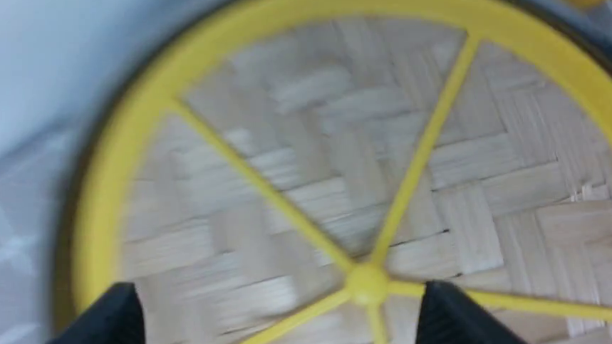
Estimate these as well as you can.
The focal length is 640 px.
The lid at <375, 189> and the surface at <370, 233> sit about 0.016 m from each other.
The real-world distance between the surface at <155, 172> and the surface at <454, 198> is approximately 0.114 m.
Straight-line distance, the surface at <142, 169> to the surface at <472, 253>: 0.128 m.
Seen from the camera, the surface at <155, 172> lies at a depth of 0.250 m.
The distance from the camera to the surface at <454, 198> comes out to 0.233 m.
